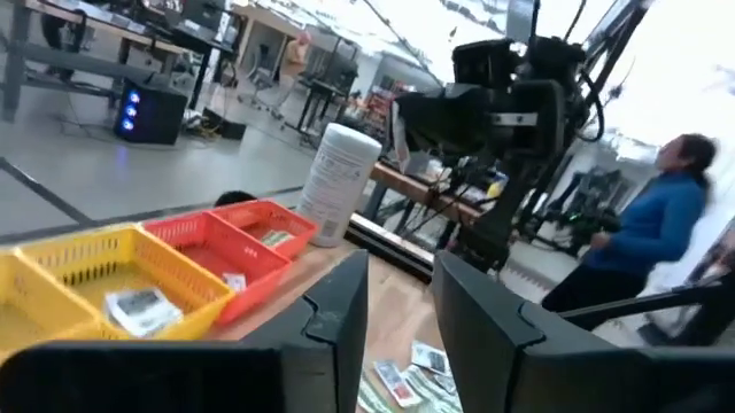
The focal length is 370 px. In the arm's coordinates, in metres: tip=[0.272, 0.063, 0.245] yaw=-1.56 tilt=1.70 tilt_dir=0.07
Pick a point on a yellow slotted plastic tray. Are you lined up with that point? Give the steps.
Yellow slotted plastic tray: at (108, 259)
Going straight down, the gripper lands: below the image
Gap right in the image ≈ -0.232 m
Gap up in the image ≈ 0.267 m
Image right, in the arm's axes = (cos(yaw), sin(yaw)) = (cos(-1.56), sin(-1.56)) = (0.011, -1.000)
Image up, in the arm's axes = (-sin(yaw), cos(yaw)) = (1.000, 0.011)
Move = gap right × image right + gap up × image up = -0.232 × (0.011, -1.000) + 0.267 × (1.000, 0.011) = (0.264, 0.235) m
Goal = tip + move = (0.272, 0.063) + (0.264, 0.235) = (0.536, 0.298) m
Distance to move = √(0.264² + 0.235²) = 0.353 m
Lined up (within 0.02 m)? 0.353 ≥ 0.02, so no
